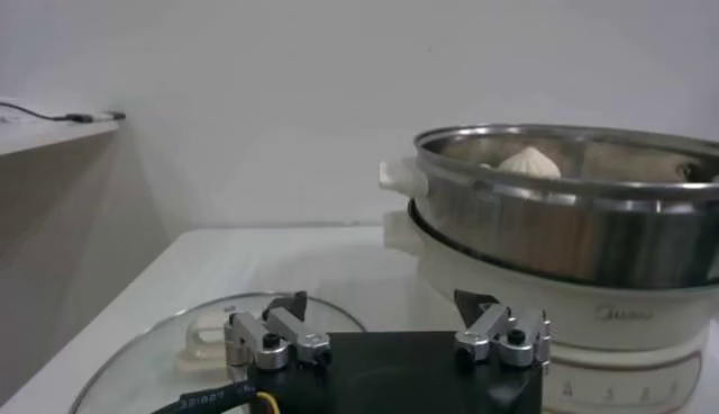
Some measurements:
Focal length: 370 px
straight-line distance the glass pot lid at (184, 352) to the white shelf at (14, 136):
37.5 centimetres
